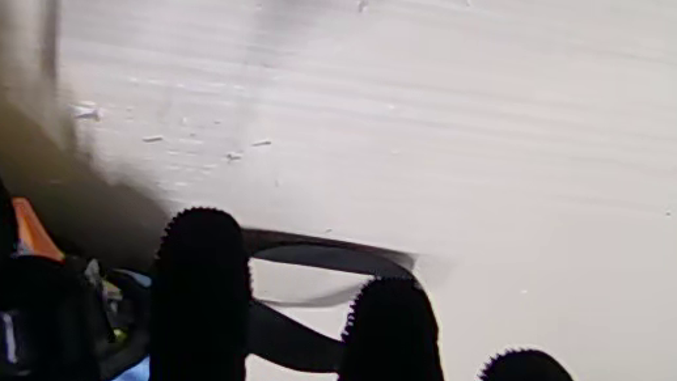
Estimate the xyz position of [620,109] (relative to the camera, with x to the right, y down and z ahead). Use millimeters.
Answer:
(84, -25, 242)

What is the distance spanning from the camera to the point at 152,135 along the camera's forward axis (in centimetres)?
21.9

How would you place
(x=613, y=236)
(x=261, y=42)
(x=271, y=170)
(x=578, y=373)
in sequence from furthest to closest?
(x=578, y=373) → (x=613, y=236) → (x=271, y=170) → (x=261, y=42)

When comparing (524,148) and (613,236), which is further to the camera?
(613,236)

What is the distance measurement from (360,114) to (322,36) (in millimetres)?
39

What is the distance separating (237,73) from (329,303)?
182 mm

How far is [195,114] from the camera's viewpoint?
0.213 metres

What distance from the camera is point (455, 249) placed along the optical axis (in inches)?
12.61

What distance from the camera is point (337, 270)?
0.320 metres

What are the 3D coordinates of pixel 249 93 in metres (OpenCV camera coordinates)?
(-0.027, -0.028, 0.208)

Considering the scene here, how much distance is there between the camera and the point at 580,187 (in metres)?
0.285

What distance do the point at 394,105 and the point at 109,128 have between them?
87mm

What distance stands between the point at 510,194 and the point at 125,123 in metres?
0.147

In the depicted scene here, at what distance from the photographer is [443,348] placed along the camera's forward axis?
17.58 inches

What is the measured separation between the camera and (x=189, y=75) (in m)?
0.197

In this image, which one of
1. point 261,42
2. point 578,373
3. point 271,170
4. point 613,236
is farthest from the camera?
point 578,373

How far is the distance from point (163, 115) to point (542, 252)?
7.58 inches

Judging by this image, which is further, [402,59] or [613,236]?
[613,236]

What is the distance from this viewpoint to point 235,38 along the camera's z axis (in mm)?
187

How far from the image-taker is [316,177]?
0.255 m

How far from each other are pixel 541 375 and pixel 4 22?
0.471 ft

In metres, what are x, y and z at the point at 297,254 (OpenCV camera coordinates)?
(-0.018, 0.027, 0.299)

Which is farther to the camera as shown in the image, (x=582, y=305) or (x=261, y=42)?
(x=582, y=305)
